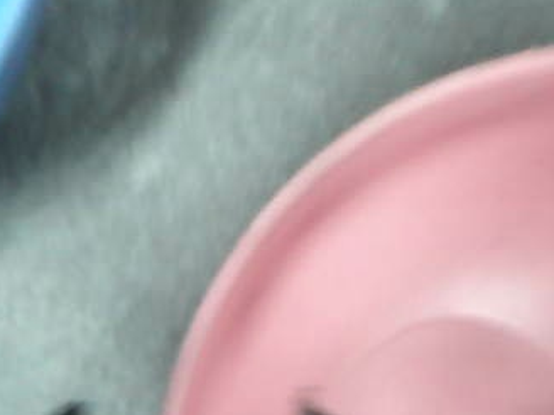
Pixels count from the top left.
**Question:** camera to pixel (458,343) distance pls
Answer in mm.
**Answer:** 199

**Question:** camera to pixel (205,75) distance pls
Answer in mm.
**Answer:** 198

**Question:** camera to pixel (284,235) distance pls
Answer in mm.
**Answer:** 136

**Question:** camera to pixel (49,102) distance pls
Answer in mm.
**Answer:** 190

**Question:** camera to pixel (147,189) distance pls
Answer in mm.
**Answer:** 192

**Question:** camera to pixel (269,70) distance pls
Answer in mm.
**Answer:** 201

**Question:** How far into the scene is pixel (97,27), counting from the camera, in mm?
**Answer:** 194

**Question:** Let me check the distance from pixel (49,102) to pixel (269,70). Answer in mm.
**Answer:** 57

